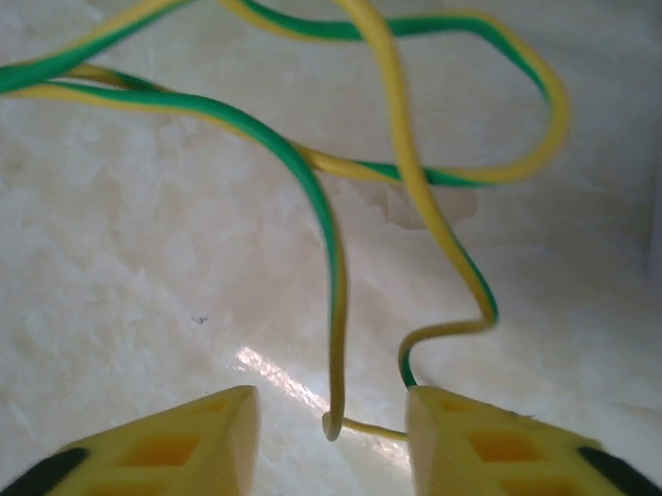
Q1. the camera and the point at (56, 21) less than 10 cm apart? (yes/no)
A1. No

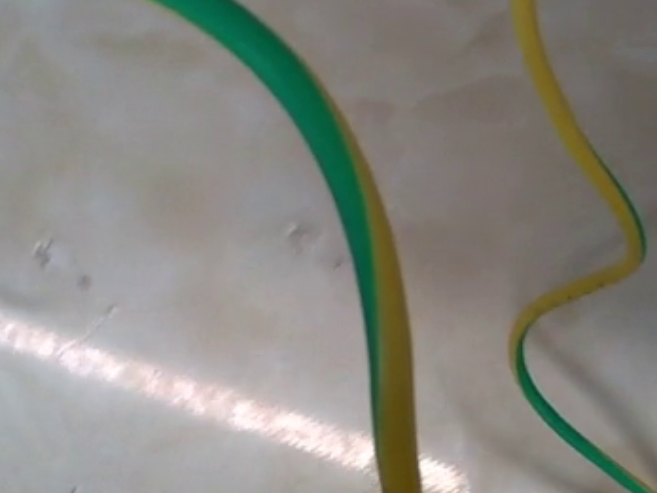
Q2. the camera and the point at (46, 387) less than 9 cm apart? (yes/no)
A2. No

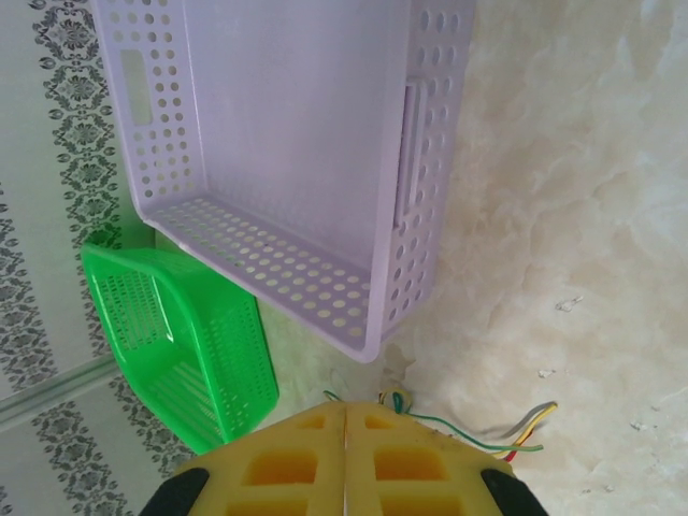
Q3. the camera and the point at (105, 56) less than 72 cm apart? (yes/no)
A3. Yes

